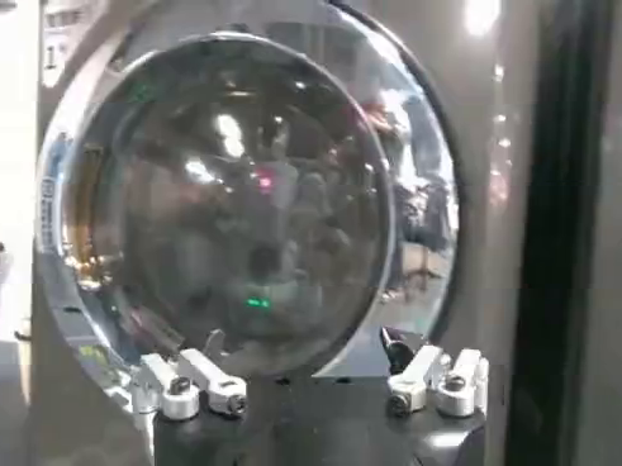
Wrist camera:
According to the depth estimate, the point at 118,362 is 53.9 cm from the camera.
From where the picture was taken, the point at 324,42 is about 48.7 cm away.
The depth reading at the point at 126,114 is 54.0 cm.
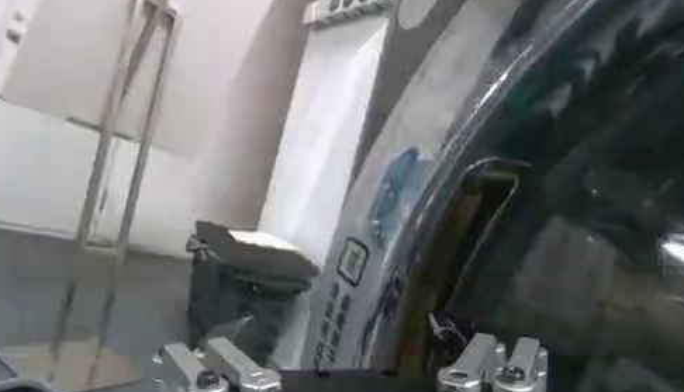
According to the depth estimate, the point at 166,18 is 129.1 cm from the camera.
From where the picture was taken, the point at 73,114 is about 121.2 cm away.
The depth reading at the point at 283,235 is 195.7 cm.
